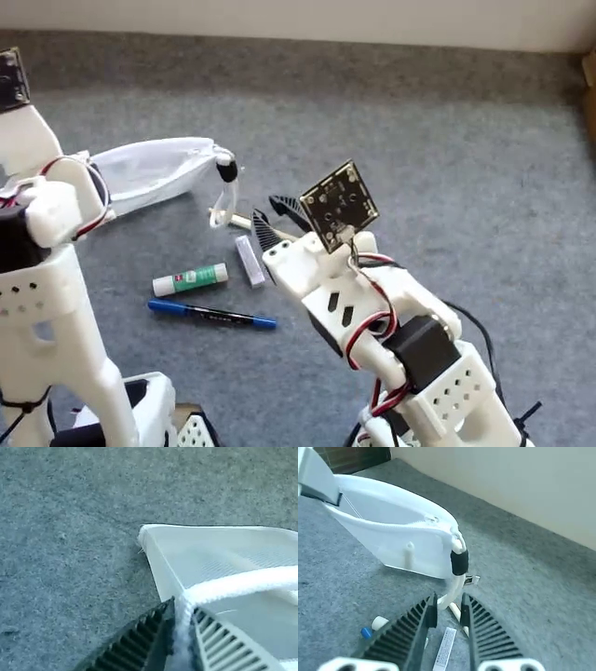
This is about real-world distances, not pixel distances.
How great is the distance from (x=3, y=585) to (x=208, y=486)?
0.21m

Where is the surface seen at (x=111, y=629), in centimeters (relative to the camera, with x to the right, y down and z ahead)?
(-3.2, 6.1, 31.0)

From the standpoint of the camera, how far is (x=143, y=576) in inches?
12.59

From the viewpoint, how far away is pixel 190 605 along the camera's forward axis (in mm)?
126

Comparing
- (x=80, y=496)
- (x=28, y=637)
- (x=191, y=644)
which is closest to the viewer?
(x=191, y=644)

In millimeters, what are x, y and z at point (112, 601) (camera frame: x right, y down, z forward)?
(-32, 38, 316)

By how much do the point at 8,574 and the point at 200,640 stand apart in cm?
26.4

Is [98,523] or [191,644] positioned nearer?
[191,644]

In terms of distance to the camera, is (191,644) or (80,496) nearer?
(191,644)

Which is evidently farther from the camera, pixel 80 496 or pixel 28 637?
pixel 80 496

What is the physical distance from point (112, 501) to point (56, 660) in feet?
0.50

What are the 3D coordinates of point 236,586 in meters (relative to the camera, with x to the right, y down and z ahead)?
(0.032, 0.010, 0.123)

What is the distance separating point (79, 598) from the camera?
31.9cm

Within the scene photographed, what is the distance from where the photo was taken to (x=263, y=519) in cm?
32.4

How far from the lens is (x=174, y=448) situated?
34.8cm

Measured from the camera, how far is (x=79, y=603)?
0.32 m

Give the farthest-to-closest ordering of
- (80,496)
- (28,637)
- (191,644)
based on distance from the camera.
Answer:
(80,496), (28,637), (191,644)

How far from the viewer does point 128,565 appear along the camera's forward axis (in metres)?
0.32

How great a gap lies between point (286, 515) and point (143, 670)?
27.2 centimetres

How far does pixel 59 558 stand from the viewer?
12.99 inches

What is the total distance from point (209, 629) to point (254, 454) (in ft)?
0.90

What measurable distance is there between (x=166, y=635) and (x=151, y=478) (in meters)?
0.24

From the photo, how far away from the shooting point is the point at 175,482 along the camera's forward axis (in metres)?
0.34
